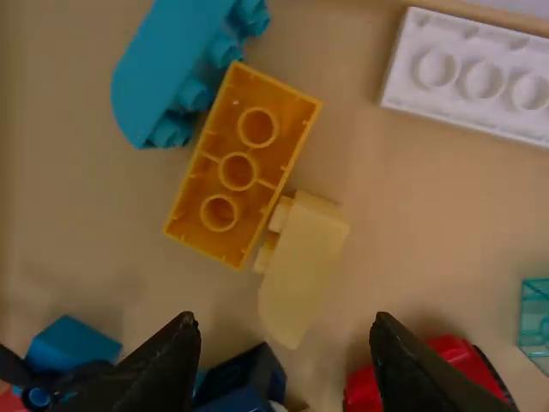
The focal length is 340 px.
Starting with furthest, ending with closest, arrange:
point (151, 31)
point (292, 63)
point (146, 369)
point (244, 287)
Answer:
point (244, 287), point (292, 63), point (151, 31), point (146, 369)

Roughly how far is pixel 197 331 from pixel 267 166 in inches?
2.25

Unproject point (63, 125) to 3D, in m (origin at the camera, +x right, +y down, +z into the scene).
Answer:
(-0.092, -0.035, 0.140)

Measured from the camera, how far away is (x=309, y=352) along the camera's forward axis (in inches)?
6.09

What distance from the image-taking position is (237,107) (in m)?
0.11

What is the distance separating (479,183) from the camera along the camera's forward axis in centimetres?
13.1

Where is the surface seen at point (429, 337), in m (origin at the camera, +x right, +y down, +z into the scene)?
(0.066, 0.057, 0.148)

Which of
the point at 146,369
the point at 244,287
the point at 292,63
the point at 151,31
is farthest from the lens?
the point at 244,287

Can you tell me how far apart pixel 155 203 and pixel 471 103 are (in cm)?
12.9

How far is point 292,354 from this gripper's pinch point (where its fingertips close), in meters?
0.07

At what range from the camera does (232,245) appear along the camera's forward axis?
123mm

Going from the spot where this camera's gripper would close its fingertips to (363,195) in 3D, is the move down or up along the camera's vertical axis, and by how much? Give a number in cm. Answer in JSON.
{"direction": "up", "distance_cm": 4.0}

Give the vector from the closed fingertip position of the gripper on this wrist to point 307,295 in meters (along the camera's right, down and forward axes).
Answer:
(0.009, -0.004, 0.024)

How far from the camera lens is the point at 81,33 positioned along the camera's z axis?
13.1 centimetres

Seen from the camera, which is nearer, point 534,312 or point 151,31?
point 151,31

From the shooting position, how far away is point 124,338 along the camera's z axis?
0.530 feet

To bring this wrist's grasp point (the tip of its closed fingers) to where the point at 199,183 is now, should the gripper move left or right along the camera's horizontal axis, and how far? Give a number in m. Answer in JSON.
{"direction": "left", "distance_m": 0.030}

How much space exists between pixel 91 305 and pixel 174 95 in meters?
0.11

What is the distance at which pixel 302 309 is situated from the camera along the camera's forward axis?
0.12m

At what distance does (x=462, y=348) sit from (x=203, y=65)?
0.14 m

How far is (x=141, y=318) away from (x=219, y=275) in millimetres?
46

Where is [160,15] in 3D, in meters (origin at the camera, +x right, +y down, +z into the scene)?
(-0.036, -0.058, 0.098)

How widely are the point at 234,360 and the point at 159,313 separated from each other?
0.04 metres

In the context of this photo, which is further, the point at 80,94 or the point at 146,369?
the point at 80,94

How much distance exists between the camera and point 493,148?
127 millimetres

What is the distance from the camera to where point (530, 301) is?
137 millimetres
